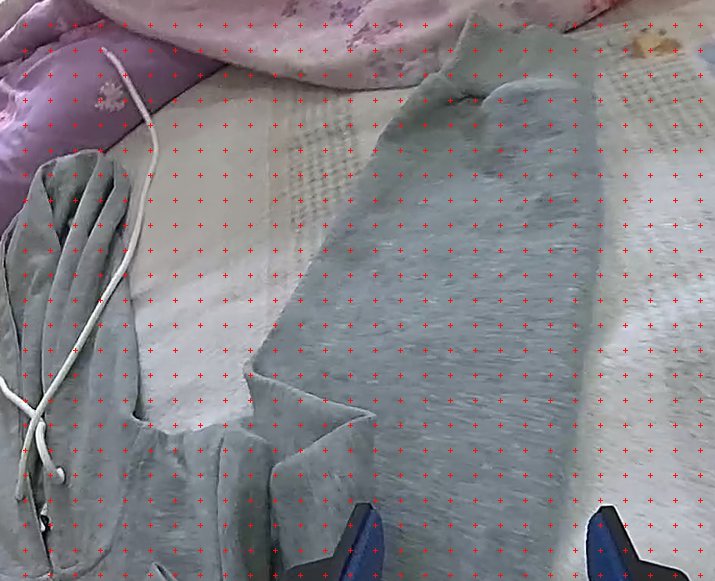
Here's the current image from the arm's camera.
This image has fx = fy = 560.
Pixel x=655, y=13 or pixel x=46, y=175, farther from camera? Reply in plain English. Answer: It's pixel x=46, y=175.
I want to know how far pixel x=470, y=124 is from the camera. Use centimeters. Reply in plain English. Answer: Its depth is about 32.0cm.
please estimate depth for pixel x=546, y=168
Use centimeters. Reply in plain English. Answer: 28.0cm.
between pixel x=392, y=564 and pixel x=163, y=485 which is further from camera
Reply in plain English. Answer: I'd go with pixel x=163, y=485.
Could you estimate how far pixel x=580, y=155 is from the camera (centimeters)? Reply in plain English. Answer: That's 27.6cm.
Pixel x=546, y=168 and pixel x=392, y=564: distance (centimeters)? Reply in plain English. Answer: Looks like 21.0cm.
